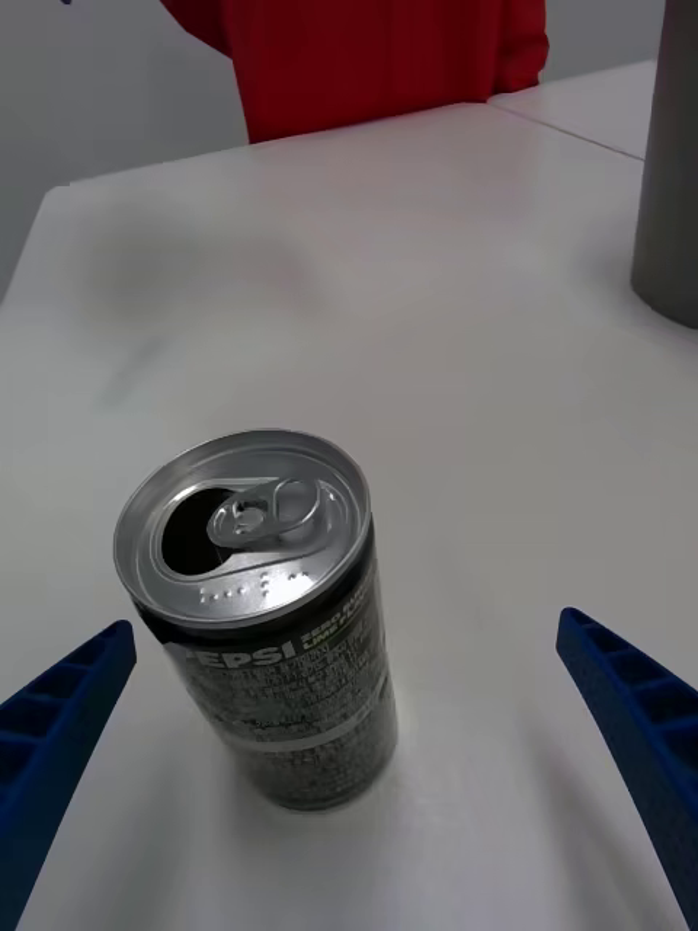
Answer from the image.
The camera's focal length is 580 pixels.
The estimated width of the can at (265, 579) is 4.7 cm.
